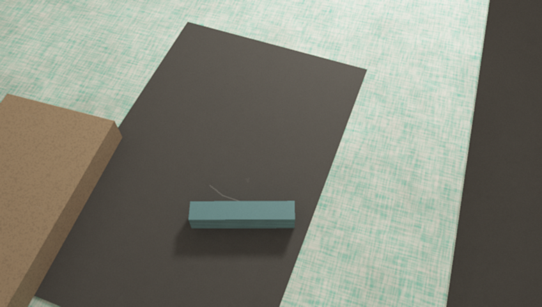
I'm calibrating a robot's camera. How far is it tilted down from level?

58°.

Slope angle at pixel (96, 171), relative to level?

90°.

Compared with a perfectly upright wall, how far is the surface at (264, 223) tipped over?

0°.

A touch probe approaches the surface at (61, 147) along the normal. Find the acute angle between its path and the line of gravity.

0°.

